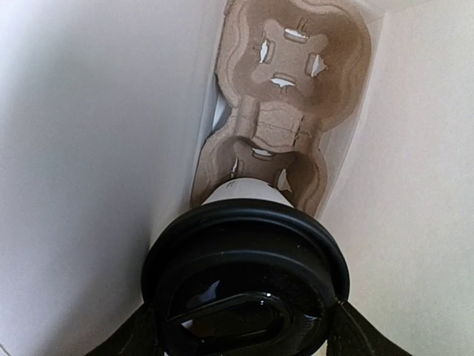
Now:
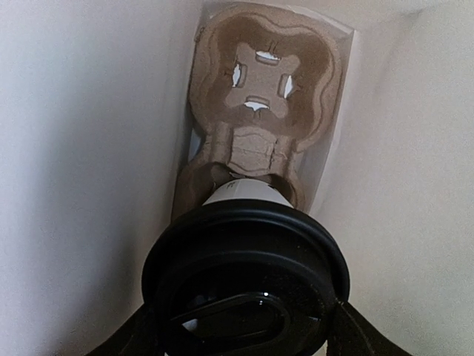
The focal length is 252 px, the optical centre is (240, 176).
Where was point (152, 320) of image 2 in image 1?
on the gripper
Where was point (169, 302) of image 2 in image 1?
on the gripper
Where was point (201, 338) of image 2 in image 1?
moved
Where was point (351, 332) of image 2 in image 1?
on the gripper
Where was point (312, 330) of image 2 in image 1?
on the gripper
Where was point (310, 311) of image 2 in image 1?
on the gripper
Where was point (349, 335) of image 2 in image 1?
on the gripper
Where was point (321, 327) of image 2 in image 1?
on the gripper
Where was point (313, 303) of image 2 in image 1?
on the gripper
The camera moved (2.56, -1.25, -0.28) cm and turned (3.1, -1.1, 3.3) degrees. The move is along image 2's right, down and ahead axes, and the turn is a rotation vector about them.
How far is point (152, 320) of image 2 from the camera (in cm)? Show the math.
Same point in image 1: it moves with the camera, so can't triangulate
Depth by eye ≈ 7.2 cm
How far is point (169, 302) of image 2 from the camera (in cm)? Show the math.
Same point in image 1: it moves with the camera, so can't triangulate
Depth by eye ≈ 7.3 cm
